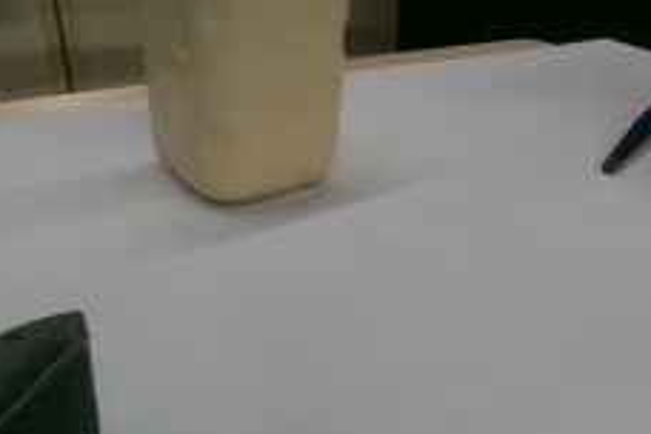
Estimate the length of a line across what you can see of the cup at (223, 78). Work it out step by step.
Physical span ≈ 9.5 cm
Opposite edges: (147, 78), (341, 78)
Span in pixels = 341 − 147 = 194 px
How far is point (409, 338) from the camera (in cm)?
23.5
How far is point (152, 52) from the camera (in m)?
0.298
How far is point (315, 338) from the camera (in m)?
0.232
